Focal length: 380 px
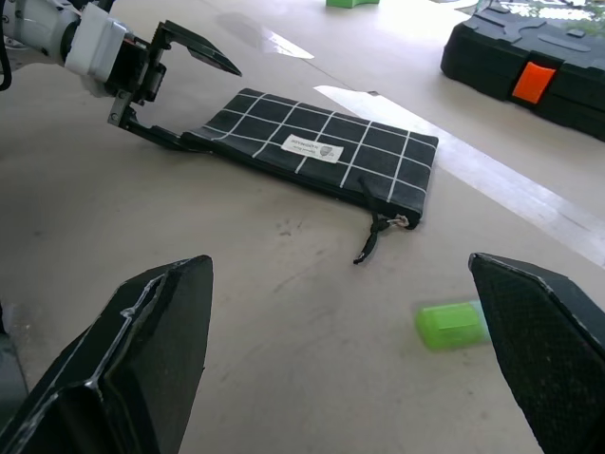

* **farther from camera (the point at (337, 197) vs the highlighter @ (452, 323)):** The point at (337, 197)
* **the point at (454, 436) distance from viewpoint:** 172 mm
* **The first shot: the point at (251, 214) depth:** 266 mm
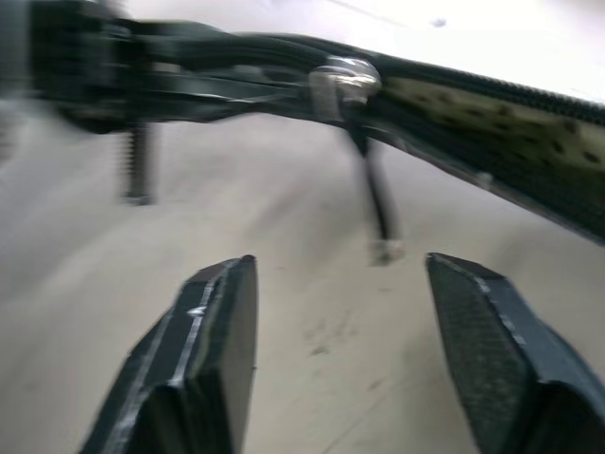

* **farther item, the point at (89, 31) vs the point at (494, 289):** The point at (89, 31)
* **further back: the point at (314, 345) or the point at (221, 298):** The point at (314, 345)
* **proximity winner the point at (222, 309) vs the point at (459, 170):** The point at (222, 309)
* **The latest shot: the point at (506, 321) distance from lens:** 66 mm
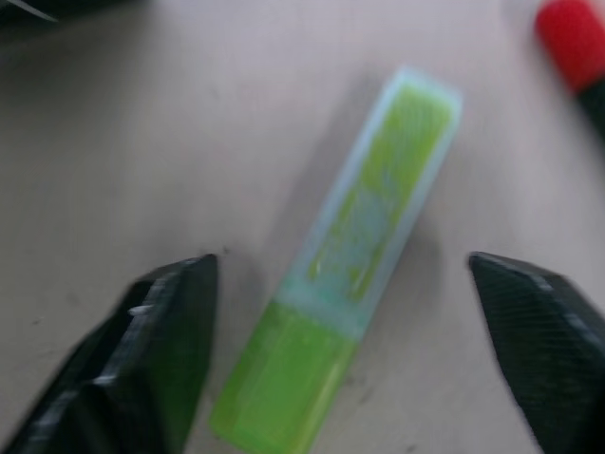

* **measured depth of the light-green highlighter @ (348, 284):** 91 mm
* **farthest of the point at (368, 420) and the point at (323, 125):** The point at (323, 125)
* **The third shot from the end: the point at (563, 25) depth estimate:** 444 mm
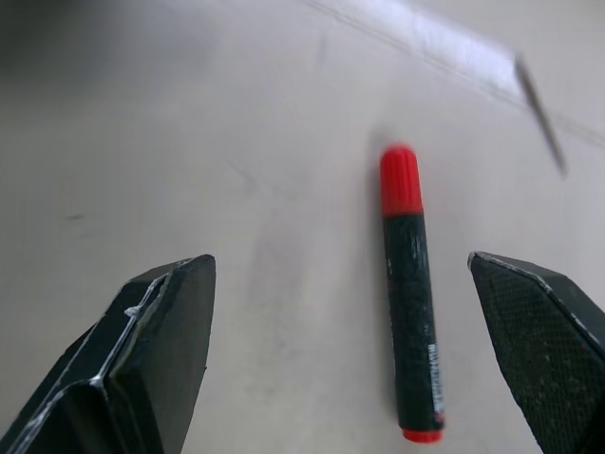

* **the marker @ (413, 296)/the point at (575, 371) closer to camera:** The point at (575, 371)
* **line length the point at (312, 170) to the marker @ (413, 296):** 66 mm
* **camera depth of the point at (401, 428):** 143 mm
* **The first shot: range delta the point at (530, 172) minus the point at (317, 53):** -143 mm
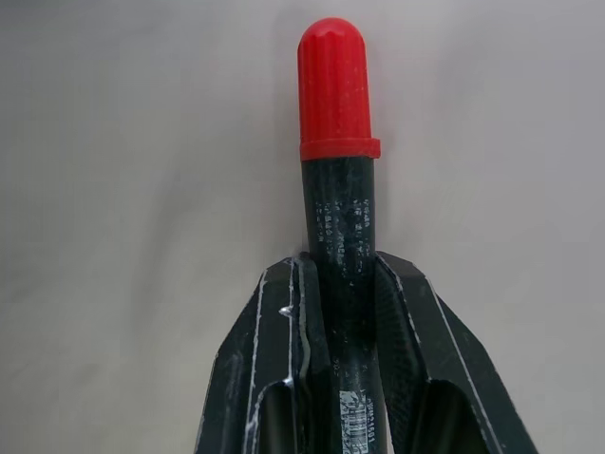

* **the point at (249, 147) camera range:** 102 mm
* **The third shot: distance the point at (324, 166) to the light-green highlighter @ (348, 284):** 40 mm
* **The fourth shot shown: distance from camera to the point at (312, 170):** 159 mm
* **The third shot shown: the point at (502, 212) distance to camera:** 116 mm
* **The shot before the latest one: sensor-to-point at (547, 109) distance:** 199 mm
